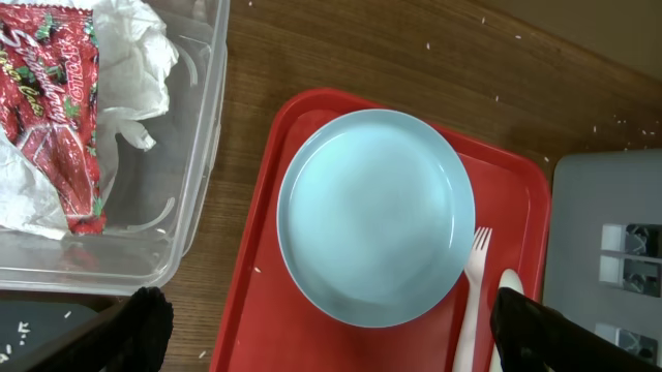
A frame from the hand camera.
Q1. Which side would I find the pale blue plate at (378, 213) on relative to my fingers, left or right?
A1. right

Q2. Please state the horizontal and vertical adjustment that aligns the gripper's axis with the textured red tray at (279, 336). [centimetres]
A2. 4.2 to the left, then 16.0 down

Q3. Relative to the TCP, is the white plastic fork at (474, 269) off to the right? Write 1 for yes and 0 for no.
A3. 1

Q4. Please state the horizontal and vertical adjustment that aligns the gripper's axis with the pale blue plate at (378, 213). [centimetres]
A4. 4.2 to the right, then 8.3 down

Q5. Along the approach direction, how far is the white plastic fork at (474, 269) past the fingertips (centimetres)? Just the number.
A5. 18.8

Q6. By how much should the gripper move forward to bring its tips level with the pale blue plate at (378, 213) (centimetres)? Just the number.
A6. 19.2

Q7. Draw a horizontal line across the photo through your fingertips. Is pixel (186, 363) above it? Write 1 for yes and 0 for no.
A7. 0

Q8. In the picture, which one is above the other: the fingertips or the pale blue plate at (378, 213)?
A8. the pale blue plate at (378, 213)

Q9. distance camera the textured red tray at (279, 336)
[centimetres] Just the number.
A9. 27.6

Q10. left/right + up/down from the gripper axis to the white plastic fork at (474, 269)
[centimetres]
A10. 14.0 to the right, then 14.4 down

